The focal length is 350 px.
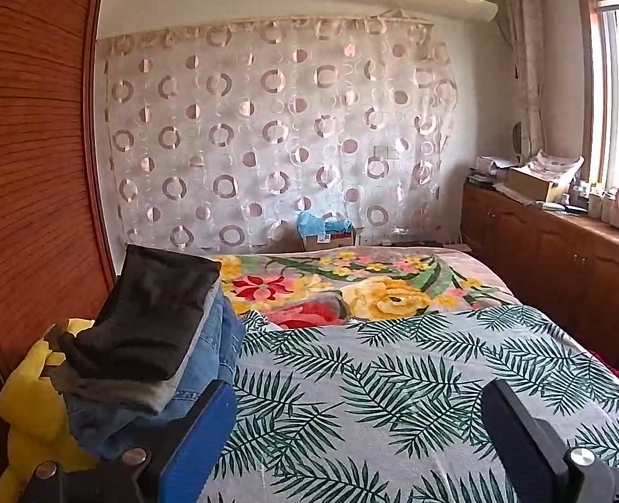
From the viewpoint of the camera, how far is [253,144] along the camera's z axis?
1.958 metres

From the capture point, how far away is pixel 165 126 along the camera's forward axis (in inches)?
73.36

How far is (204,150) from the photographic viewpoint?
1936 millimetres

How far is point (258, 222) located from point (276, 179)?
11.09 inches

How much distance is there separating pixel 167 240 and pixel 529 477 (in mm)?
2233

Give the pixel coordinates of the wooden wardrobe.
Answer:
(15, 169)

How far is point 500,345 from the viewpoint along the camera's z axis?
43.3cm

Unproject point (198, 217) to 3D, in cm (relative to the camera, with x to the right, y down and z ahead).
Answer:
(-67.9, -21.4, 205.6)

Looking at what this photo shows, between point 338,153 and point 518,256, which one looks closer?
point 518,256

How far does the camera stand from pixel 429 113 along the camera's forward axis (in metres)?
1.969

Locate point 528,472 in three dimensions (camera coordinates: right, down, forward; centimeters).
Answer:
(5.3, 5.4, 6.1)

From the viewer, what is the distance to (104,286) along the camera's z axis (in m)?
1.102

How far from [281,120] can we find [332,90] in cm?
33.6

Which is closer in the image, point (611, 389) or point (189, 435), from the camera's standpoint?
point (189, 435)

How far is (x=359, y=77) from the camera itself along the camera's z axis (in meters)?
1.879

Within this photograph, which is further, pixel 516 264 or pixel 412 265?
pixel 516 264

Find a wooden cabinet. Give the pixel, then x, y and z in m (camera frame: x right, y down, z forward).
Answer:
(592,265), at (1.205, 0.019, 1.148)

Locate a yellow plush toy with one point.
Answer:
(33, 423)

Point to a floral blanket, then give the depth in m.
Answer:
[354, 283], 1.197 m

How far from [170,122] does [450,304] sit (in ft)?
5.855

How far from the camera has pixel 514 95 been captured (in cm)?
192.5
